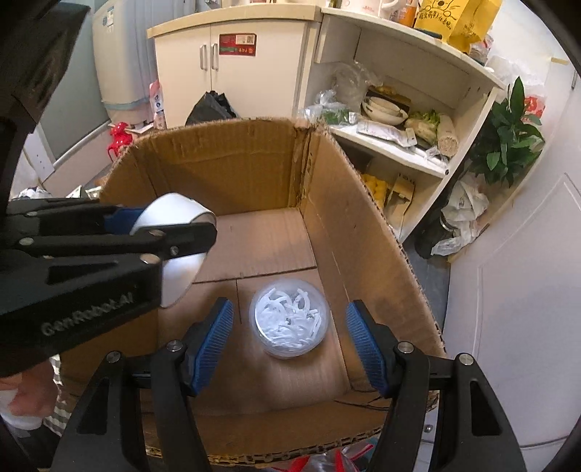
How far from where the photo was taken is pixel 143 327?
186 millimetres

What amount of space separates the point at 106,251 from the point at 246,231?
247 millimetres

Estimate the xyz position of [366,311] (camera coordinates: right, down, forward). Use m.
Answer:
(0.037, 0.033, 0.101)

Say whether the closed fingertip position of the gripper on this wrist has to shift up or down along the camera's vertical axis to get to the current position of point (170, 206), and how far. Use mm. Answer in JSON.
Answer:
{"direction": "up", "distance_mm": 60}

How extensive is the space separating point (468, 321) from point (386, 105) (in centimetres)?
82.6

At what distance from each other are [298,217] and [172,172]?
187 millimetres

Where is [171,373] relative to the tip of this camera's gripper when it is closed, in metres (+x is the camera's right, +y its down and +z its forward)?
(-0.039, 0.004, -0.074)

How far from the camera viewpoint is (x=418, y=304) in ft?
0.389

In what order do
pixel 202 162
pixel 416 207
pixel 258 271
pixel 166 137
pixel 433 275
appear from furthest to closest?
pixel 433 275 > pixel 416 207 > pixel 258 271 > pixel 202 162 > pixel 166 137

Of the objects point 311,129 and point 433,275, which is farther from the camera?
point 433,275

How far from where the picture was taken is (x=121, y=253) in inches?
2.59

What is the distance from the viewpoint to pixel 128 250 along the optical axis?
68 mm

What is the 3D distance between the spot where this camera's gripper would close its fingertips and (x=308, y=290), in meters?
0.055

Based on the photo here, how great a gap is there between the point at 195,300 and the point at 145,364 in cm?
19.5

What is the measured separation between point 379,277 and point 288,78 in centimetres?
59.6

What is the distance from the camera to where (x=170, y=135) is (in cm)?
19.8

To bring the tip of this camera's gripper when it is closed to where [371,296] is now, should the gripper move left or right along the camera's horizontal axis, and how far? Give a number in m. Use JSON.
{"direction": "right", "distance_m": 0.065}

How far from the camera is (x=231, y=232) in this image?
0.304m

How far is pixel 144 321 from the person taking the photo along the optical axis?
19.0 centimetres

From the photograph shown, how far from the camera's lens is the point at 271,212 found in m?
0.329

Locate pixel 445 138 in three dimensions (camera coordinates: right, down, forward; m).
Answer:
(0.453, -0.308, 0.485)

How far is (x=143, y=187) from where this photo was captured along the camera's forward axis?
22.1cm

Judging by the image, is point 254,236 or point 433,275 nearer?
point 254,236

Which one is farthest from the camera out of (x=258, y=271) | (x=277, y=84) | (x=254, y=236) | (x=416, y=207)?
(x=416, y=207)

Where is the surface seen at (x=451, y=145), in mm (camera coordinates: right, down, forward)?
(476, -289, 486)

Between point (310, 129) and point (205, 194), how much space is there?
15.7 cm
